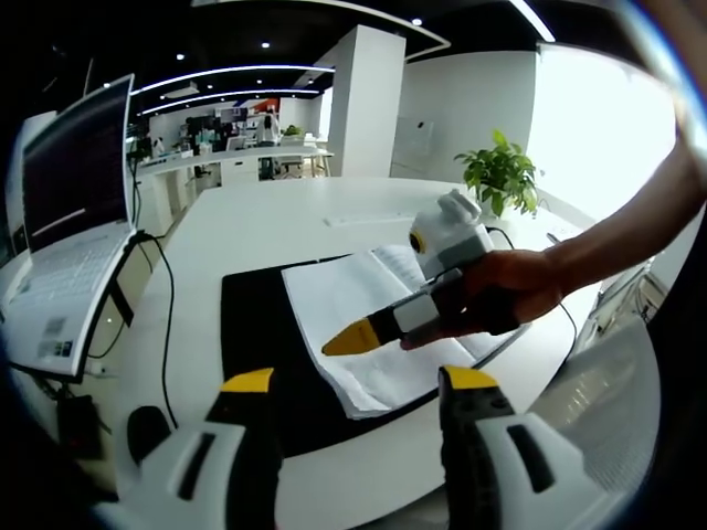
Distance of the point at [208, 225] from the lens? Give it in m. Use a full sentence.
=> Measured from the camera, the point at [208, 225] is 0.554 m away.
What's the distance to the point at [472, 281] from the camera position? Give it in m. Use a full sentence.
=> In camera coordinates, the point at [472, 281] has a depth of 0.189 m.
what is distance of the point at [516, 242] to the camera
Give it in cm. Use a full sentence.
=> The camera sees the point at [516, 242] at a depth of 66.7 cm.
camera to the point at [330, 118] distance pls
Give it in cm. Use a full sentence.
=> The distance between the lens and the point at [330, 118] is 279.1 cm.
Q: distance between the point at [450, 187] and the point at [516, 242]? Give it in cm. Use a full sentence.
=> The segment joining the point at [450, 187] and the point at [516, 242] has a length of 76.9 cm.
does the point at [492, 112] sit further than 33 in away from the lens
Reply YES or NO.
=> YES
